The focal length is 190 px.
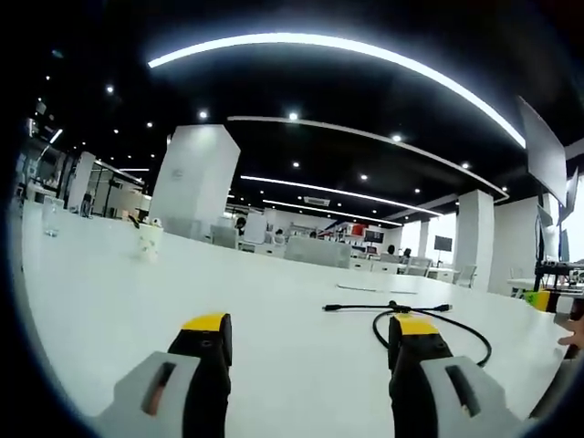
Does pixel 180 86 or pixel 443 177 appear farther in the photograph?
pixel 443 177

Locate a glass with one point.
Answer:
(51, 217)

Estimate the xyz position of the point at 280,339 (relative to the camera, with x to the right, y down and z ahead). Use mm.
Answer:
(-31, 133, 193)

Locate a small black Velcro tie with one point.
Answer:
(394,306)

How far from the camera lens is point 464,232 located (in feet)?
11.178

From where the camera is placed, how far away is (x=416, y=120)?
229.8 cm

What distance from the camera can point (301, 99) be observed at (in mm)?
2430

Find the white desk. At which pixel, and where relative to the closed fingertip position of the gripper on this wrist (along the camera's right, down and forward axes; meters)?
(274, 301), offset (-0.059, 0.093, 0.211)

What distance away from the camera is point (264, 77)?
2.011 meters

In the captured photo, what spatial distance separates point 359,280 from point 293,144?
3.546 meters

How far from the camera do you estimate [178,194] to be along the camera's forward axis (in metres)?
2.490

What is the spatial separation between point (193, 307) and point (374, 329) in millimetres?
263

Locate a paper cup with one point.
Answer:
(148, 242)

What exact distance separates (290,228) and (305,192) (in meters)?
1.063

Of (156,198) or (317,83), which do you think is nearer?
(317,83)

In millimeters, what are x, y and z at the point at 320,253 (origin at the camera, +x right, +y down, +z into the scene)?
(90, 196, 1301)

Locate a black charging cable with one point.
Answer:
[445,318]

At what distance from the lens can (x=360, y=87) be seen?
2.001m

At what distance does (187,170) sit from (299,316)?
10.213 feet

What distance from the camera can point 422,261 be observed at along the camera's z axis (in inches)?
96.40

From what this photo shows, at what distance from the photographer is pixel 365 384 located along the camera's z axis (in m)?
0.118

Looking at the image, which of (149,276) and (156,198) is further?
(156,198)
